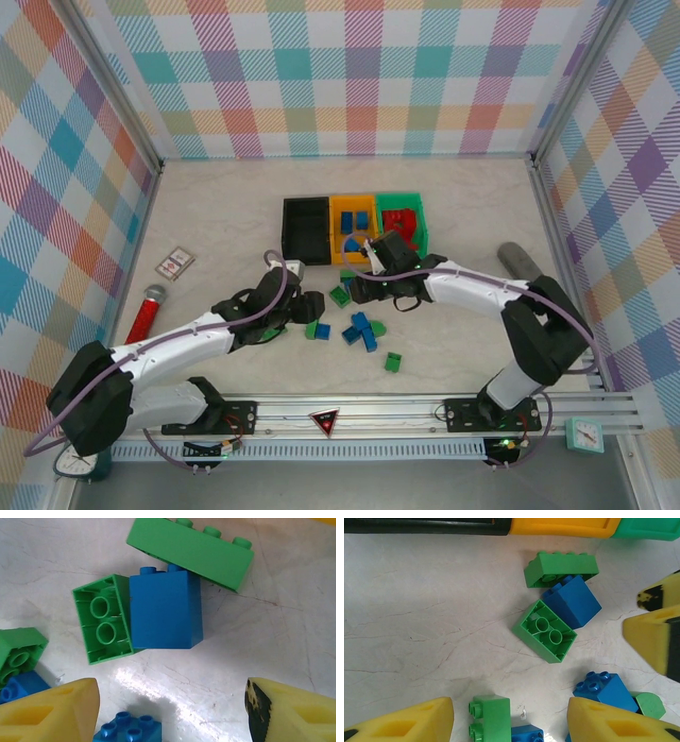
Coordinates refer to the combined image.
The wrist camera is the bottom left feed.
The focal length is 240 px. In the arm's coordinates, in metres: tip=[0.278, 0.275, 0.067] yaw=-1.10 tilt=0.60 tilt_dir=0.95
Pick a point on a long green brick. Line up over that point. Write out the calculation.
Long green brick: pixel (190, 553)
Going straight down, the gripper lands at: (198, 663)
Error right in the image ≈ 0.003 m
Error up in the image ≈ 0.059 m
Image right, in the arm's axes = (cos(yaw), sin(yaw)) = (cos(-1.10), sin(-1.10)) = (0.454, -0.891)
Image up, in the arm's axes = (-sin(yaw), cos(yaw)) = (0.891, 0.454)
Move = error right × image right + error up × image up = 0.003 × (0.454, -0.891) + 0.059 × (0.891, 0.454) = (0.054, 0.024) m
Goal = tip + move = (0.278, 0.275) + (0.054, 0.024) = (0.332, 0.299) m
Length of the move = √(0.054² + 0.024²) = 0.059 m
Lined up before the move (within 0.02 m)? 0.059 ≥ 0.02, so no
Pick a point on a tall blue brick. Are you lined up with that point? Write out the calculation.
Tall blue brick: pixel (166, 610)
Going straight down, the gripper lands at: (198, 663)
Error right in the image ≈ -0.010 m
Error up in the image ≈ 0.032 m
Image right, in the arm's axes = (cos(yaw), sin(yaw)) = (cos(-1.10), sin(-1.10)) = (0.454, -0.891)
Image up, in the arm's axes = (-sin(yaw), cos(yaw)) = (0.891, 0.454)
Move = error right × image right + error up × image up = -0.010 × (0.454, -0.891) + 0.032 × (0.891, 0.454) = (0.024, 0.023) m
Goal = tip + move = (0.278, 0.275) + (0.024, 0.023) = (0.302, 0.298) m
Length of the move = √(0.024² + 0.023²) = 0.033 m
Lined up (within 0.02 m)? 0.033 ≥ 0.02, so no
